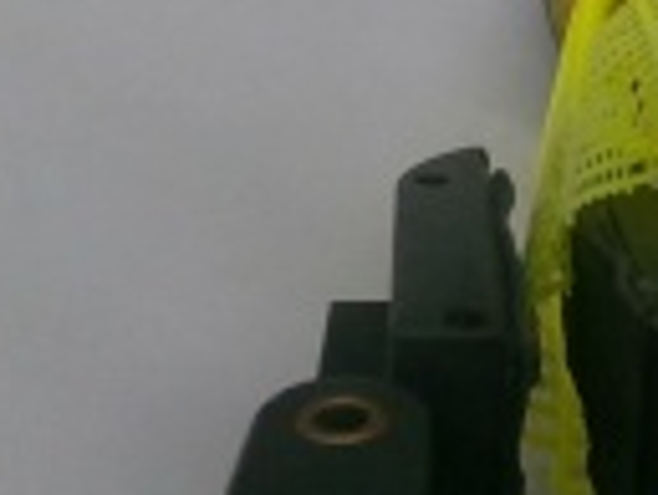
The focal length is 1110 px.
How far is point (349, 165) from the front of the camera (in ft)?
0.461

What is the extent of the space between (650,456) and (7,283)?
8.4 cm

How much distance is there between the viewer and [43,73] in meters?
0.150

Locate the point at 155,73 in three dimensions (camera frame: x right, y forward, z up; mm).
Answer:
(-23, 150, 23)

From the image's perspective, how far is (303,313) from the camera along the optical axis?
13.0 centimetres

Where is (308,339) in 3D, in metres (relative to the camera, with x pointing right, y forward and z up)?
(-0.002, 0.128, -0.010)

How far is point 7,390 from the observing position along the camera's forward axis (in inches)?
4.99

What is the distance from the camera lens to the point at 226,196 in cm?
13.9

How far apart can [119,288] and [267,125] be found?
2.9 centimetres

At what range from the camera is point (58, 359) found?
12.8 cm

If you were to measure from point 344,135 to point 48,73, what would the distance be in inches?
1.60

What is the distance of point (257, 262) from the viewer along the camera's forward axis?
0.134m

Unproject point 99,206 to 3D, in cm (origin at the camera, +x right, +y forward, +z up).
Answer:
(-2.8, 13.9, 0.5)

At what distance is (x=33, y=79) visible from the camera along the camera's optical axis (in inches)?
5.89

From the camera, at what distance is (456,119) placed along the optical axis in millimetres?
144
